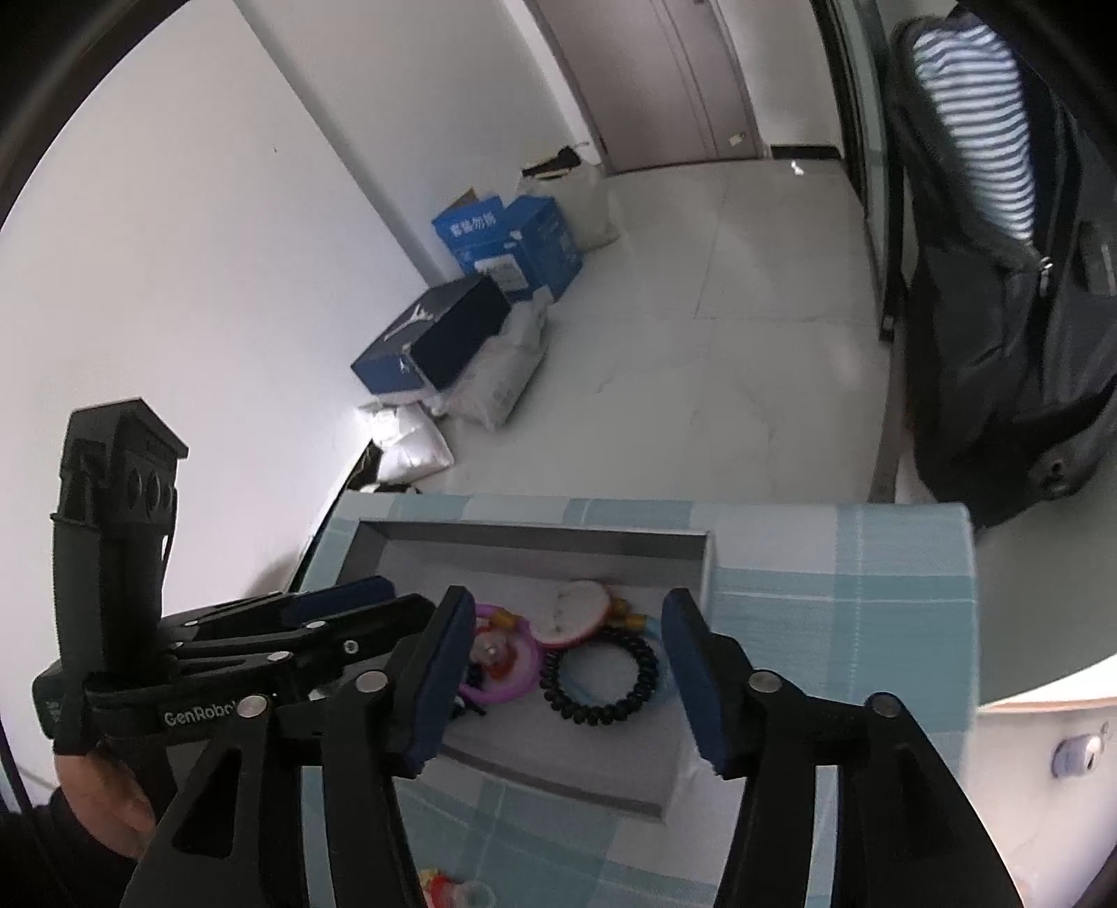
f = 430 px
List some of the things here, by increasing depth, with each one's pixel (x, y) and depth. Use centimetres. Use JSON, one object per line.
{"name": "gray box", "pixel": [631, 765], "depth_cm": 15.2}
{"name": "black coiled hair tie", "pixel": [646, 684], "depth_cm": 16.1}
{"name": "purple hair tie", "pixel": [523, 676], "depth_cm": 18.5}
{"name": "blue cardboard box", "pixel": [426, 348], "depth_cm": 84.5}
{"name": "white plastic bag", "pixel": [486, 392], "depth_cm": 90.4}
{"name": "white plastic bag", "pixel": [412, 448], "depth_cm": 94.9}
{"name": "blue cardboard box", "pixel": [527, 246], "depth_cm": 105.8}
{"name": "white plastic bag", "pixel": [581, 195], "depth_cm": 114.0}

